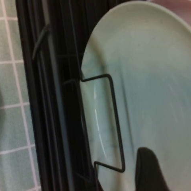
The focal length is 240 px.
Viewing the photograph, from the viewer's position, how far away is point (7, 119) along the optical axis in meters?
0.26

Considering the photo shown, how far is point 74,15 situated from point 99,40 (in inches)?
3.90

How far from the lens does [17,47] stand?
0.883ft

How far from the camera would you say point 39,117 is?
253 millimetres

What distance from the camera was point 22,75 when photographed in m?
0.27

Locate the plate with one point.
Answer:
(157,92)

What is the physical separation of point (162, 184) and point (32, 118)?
20.0 centimetres

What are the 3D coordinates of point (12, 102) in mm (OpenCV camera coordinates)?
(-92, 7, 266)

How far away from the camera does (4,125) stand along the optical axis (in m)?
0.26

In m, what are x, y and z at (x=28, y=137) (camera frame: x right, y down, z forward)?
(-0.076, 0.048, 0.269)

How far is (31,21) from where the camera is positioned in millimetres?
259

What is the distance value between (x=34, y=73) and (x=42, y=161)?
0.312 feet

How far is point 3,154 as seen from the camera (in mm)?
258

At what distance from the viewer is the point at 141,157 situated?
0.330 ft

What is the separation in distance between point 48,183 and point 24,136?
2.28 inches
